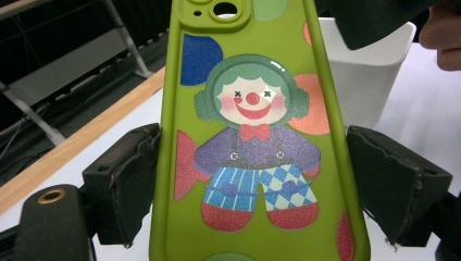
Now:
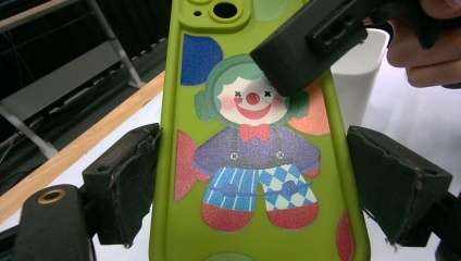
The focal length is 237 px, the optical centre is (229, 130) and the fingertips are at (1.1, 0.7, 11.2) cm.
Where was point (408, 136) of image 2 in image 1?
[427, 130]
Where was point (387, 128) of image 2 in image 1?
[406, 123]
